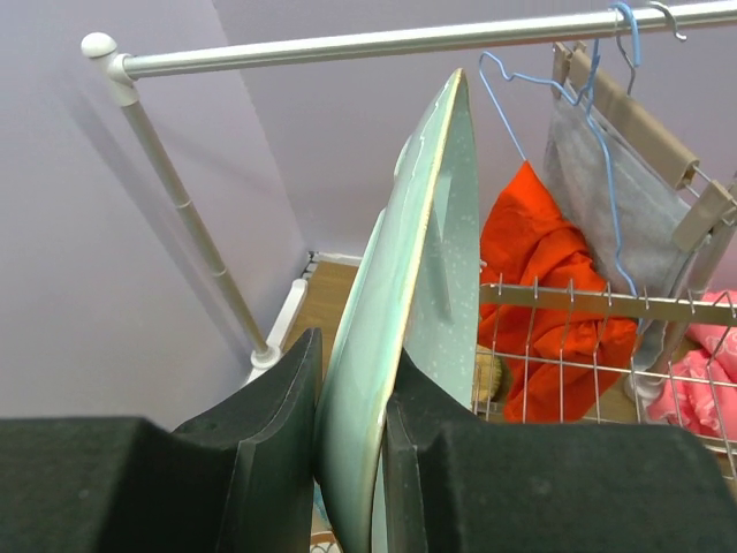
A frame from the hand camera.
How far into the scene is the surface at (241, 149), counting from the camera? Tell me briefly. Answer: Maybe 764 millimeters.
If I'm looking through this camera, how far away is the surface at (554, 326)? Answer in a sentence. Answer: That's 494 millimeters.
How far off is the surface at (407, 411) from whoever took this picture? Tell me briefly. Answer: Around 82 millimeters.
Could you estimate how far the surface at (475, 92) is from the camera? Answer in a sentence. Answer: Its depth is about 651 millimeters.
